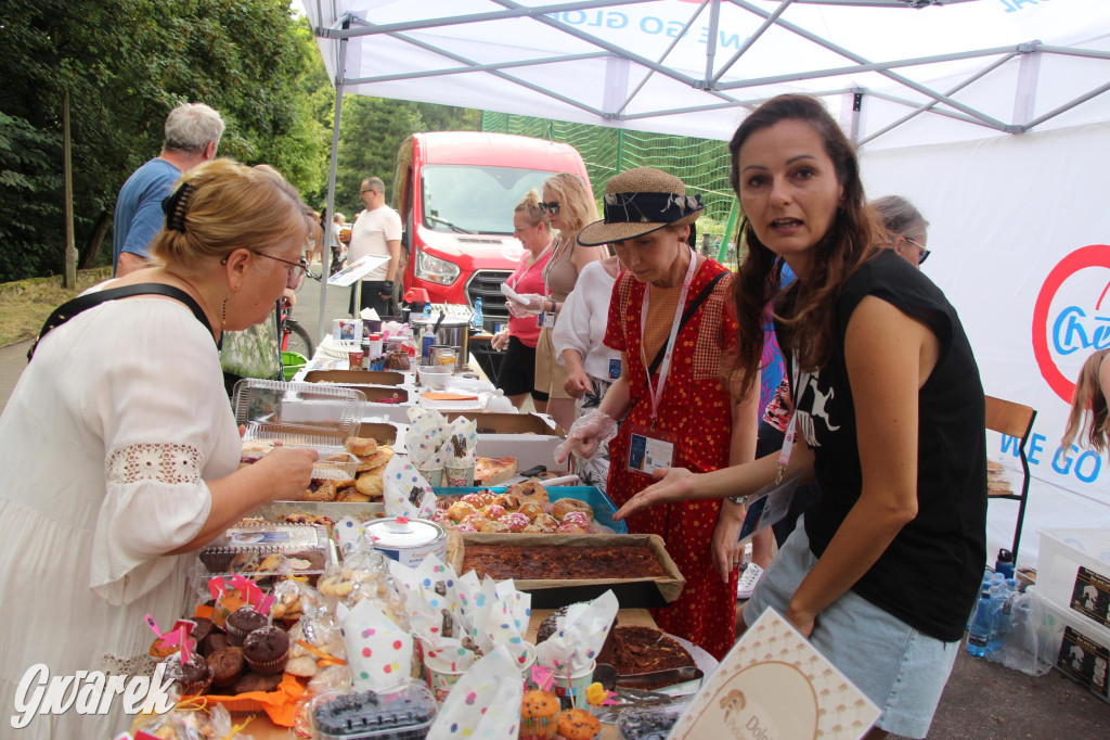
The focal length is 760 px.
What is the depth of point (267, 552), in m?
1.781
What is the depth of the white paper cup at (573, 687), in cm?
134.6
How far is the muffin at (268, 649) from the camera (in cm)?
139.1
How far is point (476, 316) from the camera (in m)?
6.793
